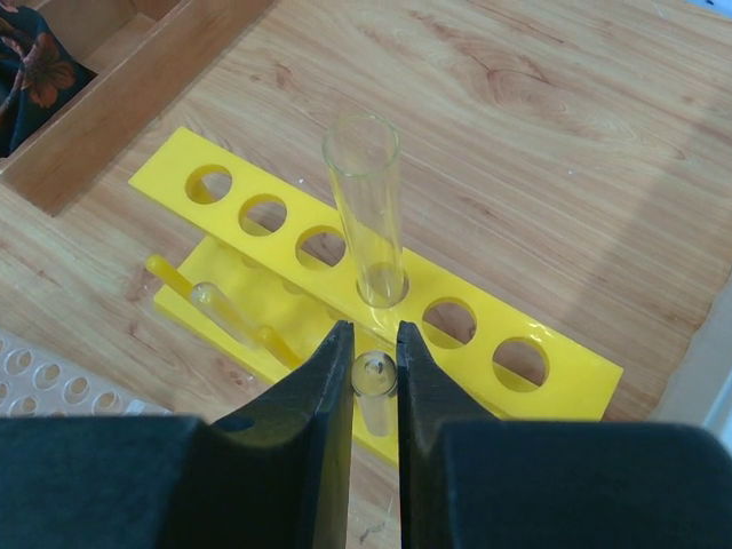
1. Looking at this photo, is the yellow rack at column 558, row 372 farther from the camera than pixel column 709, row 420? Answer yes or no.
yes
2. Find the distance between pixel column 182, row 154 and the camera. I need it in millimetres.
around 238 millimetres
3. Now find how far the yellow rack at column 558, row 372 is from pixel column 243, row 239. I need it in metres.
around 0.141 metres
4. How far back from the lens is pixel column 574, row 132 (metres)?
around 0.336 metres
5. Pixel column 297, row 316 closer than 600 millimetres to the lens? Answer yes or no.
yes
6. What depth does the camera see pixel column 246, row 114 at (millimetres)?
around 363 millimetres
